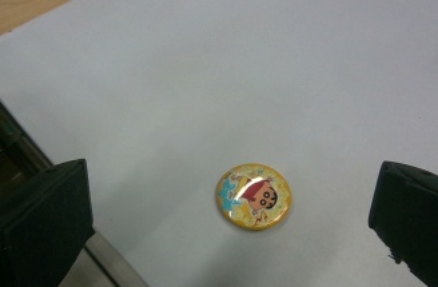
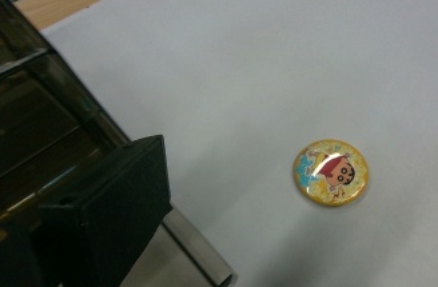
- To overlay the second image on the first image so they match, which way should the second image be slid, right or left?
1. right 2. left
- 2.
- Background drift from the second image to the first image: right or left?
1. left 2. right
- 1.
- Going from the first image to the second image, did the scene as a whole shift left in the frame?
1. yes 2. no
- 2.
